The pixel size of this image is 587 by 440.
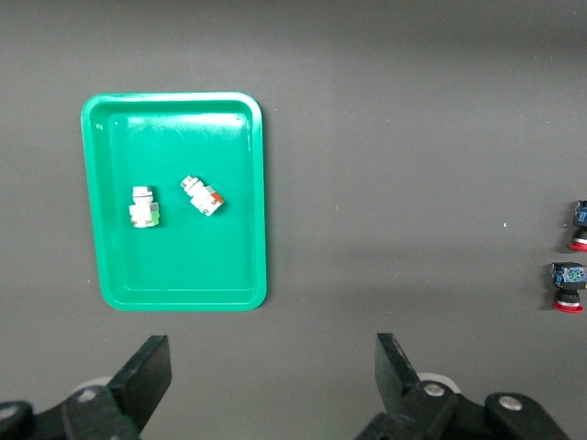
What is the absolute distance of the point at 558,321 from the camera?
23.23 inches

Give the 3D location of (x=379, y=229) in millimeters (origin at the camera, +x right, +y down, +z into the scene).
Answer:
(132, 9, 566)

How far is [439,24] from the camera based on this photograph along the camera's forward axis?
0.510 metres

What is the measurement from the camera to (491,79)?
1.713 ft

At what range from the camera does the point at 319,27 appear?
513mm

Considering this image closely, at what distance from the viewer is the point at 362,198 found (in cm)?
55.8

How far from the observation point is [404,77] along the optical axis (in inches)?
20.62

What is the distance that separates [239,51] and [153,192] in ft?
0.828

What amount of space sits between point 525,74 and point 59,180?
73.1cm

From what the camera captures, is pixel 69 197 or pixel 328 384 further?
pixel 328 384

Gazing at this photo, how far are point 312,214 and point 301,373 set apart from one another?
0.921 feet

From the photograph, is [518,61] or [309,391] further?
[309,391]

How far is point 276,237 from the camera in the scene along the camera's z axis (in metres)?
0.571

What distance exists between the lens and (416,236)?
56.7cm

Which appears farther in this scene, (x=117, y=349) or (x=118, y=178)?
(x=117, y=349)

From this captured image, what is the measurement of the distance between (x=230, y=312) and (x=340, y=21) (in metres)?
0.482

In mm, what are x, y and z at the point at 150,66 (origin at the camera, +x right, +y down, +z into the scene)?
(-217, -235, 526)

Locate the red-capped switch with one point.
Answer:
(580, 226)
